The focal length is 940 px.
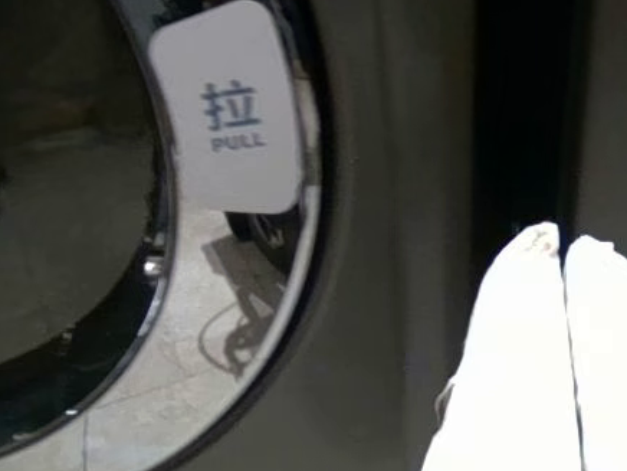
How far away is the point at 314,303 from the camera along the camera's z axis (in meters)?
0.490

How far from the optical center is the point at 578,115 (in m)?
0.429

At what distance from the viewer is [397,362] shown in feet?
1.693

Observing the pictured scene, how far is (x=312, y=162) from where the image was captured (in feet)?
1.419

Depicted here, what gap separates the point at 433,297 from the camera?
49.5cm

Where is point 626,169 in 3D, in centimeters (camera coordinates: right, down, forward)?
(14.7, -3.2, 42.8)

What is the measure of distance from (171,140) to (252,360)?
0.458 feet

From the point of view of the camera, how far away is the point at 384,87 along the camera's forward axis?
41.4 centimetres

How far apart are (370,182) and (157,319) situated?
0.134 meters

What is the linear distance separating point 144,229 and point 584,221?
21.2 cm

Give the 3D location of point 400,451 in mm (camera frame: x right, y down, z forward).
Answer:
(54, 131, 565)

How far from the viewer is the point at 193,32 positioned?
15.56 inches

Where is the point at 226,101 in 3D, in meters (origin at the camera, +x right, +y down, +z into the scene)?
(-0.034, -0.055, 0.414)

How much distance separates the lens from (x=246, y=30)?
0.394 m

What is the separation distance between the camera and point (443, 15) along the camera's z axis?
1.321 ft
